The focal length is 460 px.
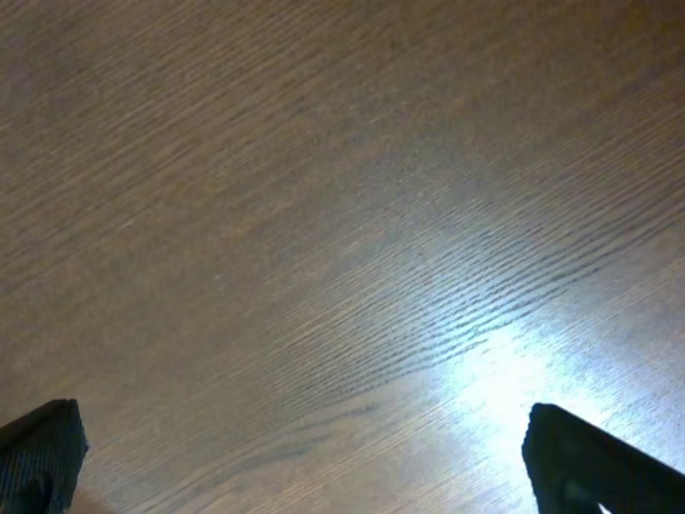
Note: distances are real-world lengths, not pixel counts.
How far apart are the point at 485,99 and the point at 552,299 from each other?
12.8 cm

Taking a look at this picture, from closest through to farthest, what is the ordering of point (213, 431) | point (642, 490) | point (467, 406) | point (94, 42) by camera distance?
point (642, 490)
point (94, 42)
point (213, 431)
point (467, 406)

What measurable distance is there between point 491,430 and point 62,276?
27.3 centimetres

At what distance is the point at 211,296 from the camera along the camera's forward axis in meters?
0.246

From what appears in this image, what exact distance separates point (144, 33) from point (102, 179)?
0.073 m

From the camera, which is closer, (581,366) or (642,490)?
(642,490)

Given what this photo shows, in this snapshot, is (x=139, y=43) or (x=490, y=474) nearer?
(x=139, y=43)

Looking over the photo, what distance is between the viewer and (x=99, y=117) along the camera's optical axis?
0.698 feet

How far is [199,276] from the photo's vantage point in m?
0.242

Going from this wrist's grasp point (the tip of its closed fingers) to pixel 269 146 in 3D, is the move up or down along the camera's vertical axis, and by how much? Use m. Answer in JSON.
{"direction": "up", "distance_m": 0.091}

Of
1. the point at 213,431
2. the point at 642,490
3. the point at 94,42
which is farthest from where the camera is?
the point at 213,431

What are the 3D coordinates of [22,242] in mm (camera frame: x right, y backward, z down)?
(-161, -218, -8)

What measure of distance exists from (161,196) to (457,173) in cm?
15.9

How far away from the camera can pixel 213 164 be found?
0.755 feet

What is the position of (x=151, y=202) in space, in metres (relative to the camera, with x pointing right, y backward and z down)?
(-0.097, -0.227, -0.028)

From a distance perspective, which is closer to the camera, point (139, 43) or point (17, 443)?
point (17, 443)

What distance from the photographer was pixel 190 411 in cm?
25.9

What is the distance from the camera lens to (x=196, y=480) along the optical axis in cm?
27.0

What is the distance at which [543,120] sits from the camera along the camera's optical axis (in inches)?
10.43

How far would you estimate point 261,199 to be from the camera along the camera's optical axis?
240 mm

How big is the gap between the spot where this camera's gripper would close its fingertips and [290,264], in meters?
0.161

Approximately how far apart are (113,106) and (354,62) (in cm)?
12.1

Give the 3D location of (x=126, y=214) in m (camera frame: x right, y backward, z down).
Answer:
(-0.110, -0.226, -0.021)

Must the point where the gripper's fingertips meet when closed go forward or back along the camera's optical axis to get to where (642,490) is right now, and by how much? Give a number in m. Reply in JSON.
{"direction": "back", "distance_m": 0.027}

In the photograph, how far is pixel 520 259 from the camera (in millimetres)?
283

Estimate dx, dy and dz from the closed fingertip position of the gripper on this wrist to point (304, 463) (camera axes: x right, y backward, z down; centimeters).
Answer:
(-1.5, -18.9, 9.2)

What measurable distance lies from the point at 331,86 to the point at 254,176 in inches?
2.36
